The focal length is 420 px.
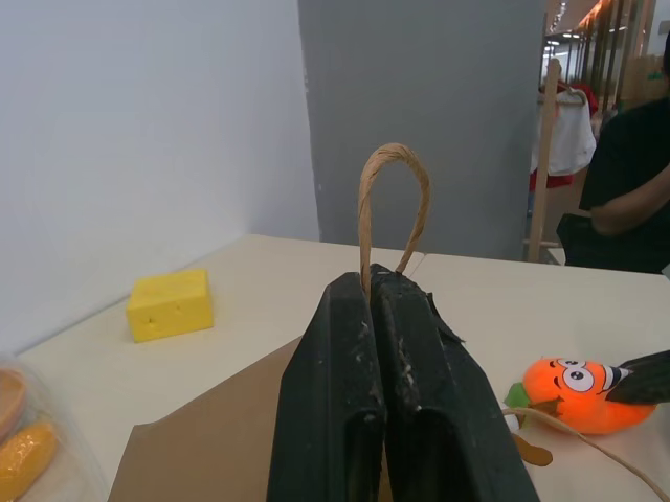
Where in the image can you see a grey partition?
[420,115]

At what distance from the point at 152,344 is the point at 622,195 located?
0.989 meters

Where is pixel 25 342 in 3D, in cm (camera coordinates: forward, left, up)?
(52.4, 39.6, -11.5)

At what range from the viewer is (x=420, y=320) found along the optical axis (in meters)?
0.070

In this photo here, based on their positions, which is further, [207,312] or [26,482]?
[207,312]

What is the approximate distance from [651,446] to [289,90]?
0.870 metres

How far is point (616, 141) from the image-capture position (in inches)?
36.13

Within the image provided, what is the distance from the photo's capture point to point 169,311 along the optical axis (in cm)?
50.9

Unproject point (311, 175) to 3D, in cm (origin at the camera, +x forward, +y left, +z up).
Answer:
(105.6, 5.9, 19.9)

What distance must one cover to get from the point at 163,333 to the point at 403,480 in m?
0.510

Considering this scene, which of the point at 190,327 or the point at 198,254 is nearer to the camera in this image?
the point at 190,327

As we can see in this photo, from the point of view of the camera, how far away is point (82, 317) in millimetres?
580

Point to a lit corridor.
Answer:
(608, 41)

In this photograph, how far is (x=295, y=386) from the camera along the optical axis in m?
0.065

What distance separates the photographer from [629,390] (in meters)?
0.295

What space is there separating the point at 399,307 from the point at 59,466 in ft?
1.266

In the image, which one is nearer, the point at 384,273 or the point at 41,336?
the point at 384,273

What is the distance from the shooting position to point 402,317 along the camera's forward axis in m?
0.070

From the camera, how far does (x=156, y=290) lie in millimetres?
544
